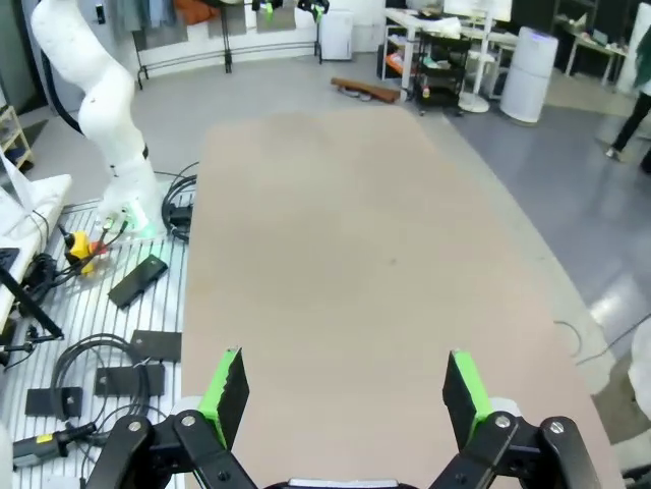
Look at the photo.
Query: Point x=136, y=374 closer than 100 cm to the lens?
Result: yep
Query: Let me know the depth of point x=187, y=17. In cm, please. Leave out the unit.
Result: 309.2
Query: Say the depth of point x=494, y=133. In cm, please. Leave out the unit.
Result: 274.8
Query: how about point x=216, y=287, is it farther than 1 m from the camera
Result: nope
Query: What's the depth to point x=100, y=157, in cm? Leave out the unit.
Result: 258.8
